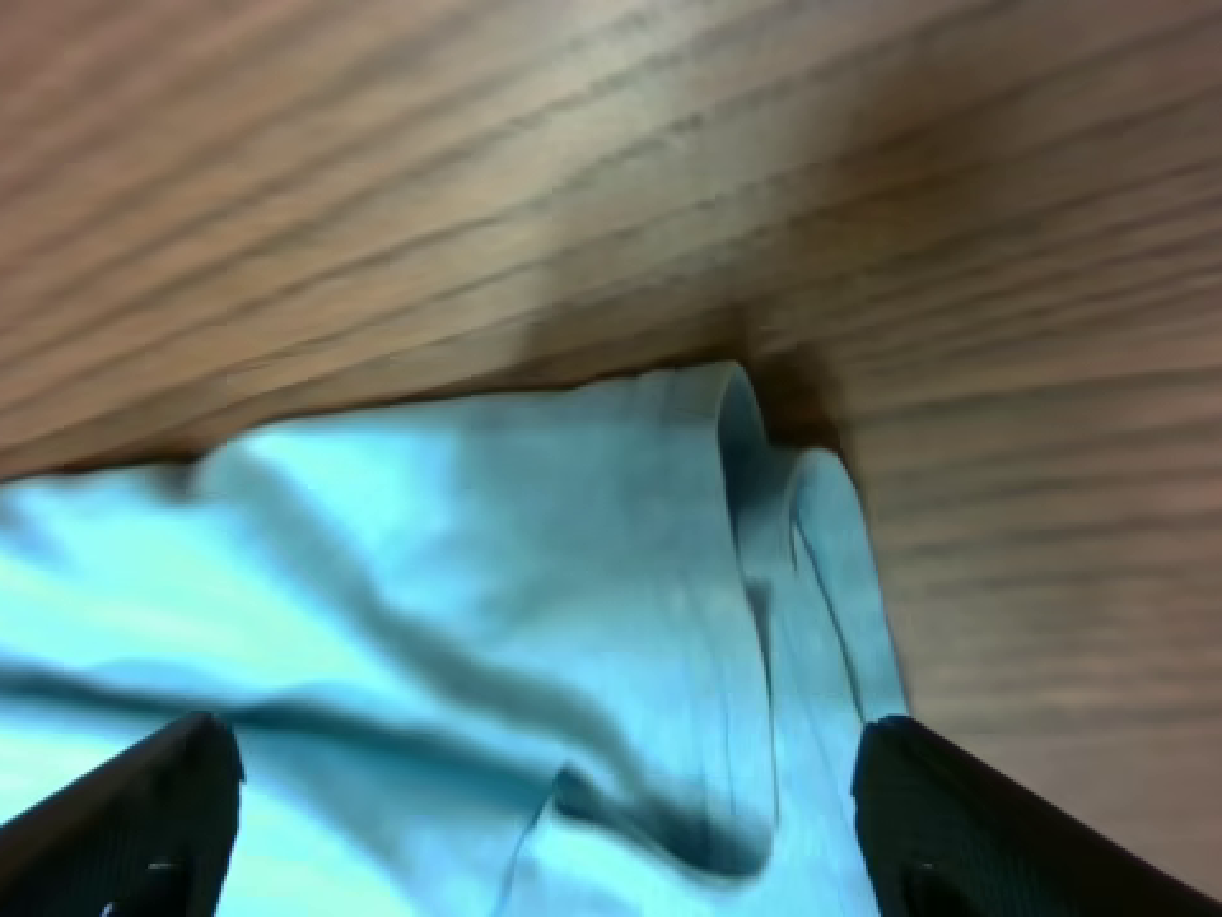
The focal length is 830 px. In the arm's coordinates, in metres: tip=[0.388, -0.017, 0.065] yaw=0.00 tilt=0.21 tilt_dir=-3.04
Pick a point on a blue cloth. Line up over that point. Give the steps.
Blue cloth: at (510, 602)
Going straight down, the gripper lands at: (608, 540)
Offset right in the image ≈ -0.020 m
Offset up in the image ≈ -0.022 m
Image right, in the arm's axes = (cos(yaw), sin(yaw)) = (cos(0.00), sin(0.00)) = (1.000, 0.000)
Image up, in the arm's axes = (-sin(yaw), cos(yaw)) = (0.000, 1.000)
Move = offset right · image right + offset up · image up = -0.020 · (1.000, 0.000) + (-0.022) · (0.000, 1.000) = (-0.020, -0.022) m
New position = tip + move = (0.388, -0.017) + (-0.020, -0.022) = (0.368, -0.039) m
Length of the move = √((-0.020)² + (-0.022)²) = 0.030 m
Lined up to begin with (within 0.02 m)? 0.030 ≥ 0.02, so no
